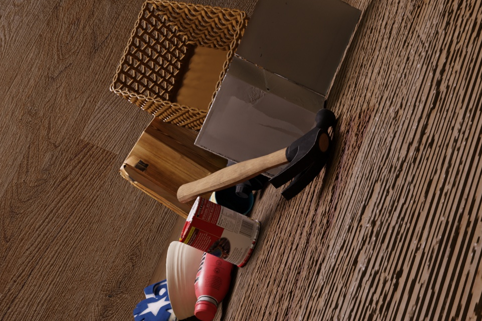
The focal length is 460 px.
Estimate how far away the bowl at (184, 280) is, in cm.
90.3
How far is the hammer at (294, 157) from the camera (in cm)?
69.7
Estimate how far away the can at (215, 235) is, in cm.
80.3
